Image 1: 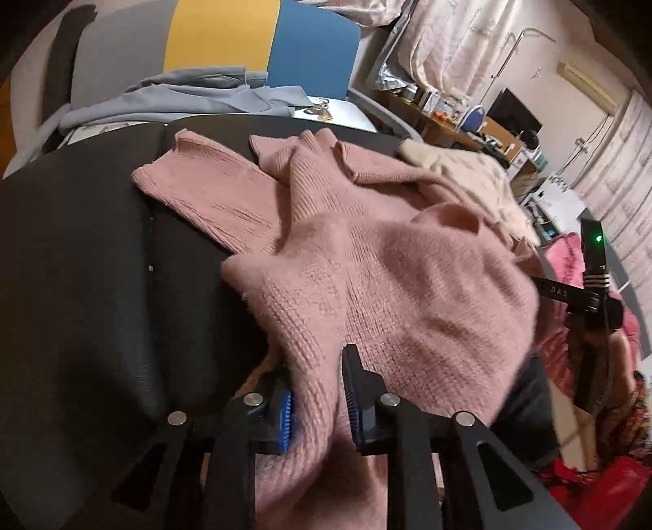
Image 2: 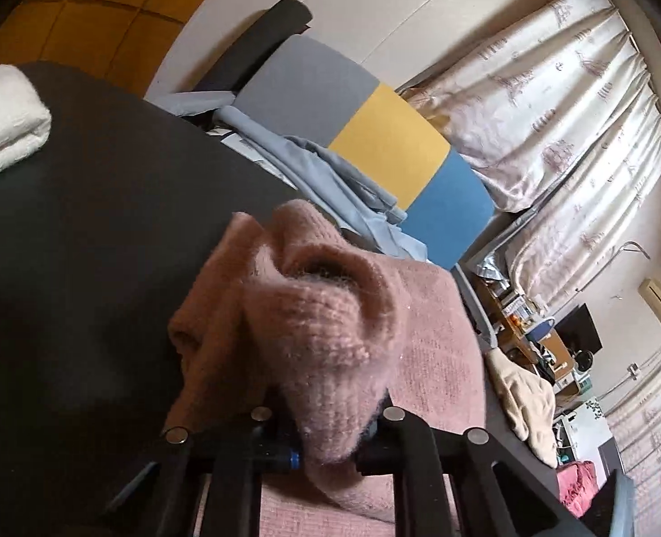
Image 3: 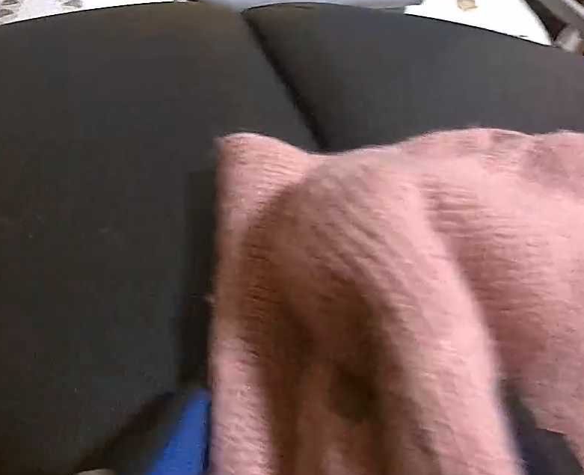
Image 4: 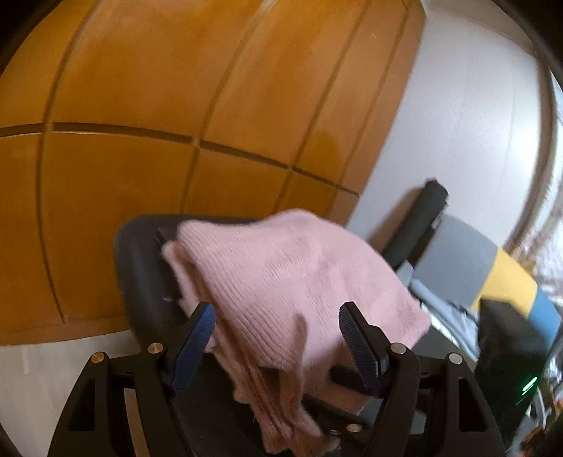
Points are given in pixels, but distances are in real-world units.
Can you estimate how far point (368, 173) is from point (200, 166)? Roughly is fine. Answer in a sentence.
The straight-line distance between point (200, 166) and point (368, 173) is 1.06 m.
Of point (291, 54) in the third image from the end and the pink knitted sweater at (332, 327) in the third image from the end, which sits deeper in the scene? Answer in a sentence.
Looking at point (291, 54) in the third image from the end and the pink knitted sweater at (332, 327) in the third image from the end, the one further back is point (291, 54) in the third image from the end.
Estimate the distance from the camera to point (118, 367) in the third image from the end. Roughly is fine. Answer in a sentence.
Point (118, 367) in the third image from the end is at a depth of 0.11 m.
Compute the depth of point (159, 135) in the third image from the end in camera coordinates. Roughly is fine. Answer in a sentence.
The estimated depth of point (159, 135) in the third image from the end from the camera is 0.30 m.
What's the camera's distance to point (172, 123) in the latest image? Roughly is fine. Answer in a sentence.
The camera's distance to point (172, 123) in the latest image comes out to 0.37 m.
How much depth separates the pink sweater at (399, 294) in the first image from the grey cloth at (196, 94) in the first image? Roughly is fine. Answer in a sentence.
The extra depth of the grey cloth at (196, 94) in the first image over the pink sweater at (399, 294) in the first image is 0.34 m.
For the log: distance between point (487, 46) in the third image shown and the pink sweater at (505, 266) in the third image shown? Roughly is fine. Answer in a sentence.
The vector from point (487, 46) in the third image shown to the pink sweater at (505, 266) in the third image shown has a length of 0.27 m.
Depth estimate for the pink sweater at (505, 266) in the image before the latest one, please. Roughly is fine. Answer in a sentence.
Relative to the camera, the pink sweater at (505, 266) in the image before the latest one sits at a depth of 0.10 m.
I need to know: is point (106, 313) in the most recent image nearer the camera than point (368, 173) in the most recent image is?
Yes
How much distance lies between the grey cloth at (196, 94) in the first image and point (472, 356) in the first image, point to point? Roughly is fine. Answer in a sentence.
Between the grey cloth at (196, 94) in the first image and point (472, 356) in the first image, the distance is 0.84 m.
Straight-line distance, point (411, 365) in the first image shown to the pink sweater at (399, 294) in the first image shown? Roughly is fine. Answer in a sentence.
In the real scene, point (411, 365) in the first image shown and the pink sweater at (399, 294) in the first image shown are separated by 0.05 m, point to point.
